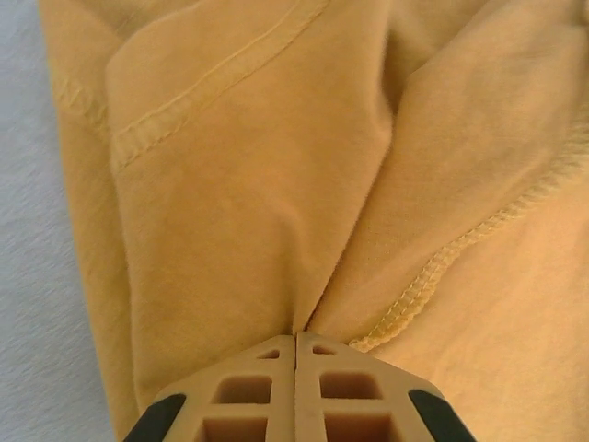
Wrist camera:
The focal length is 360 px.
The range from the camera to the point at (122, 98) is 9cm.
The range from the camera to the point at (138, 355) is 8cm.
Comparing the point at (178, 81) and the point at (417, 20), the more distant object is the point at (417, 20).
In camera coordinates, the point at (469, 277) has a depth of 11cm.
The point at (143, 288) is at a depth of 8cm.
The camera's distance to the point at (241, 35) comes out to 9cm.
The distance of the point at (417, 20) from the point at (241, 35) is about 6cm.
